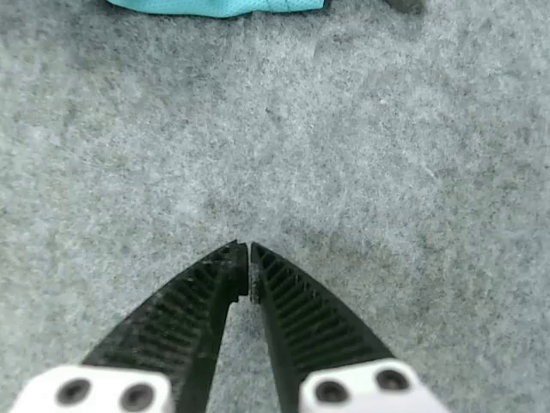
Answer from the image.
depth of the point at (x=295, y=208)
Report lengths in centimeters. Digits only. 14.7
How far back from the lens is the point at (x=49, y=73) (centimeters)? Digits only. 14.6
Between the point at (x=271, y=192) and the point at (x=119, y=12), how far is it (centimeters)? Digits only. 9.0
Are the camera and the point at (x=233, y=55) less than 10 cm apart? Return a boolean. False
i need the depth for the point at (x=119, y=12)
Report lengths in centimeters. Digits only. 15.0
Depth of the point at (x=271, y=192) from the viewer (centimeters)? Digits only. 14.7
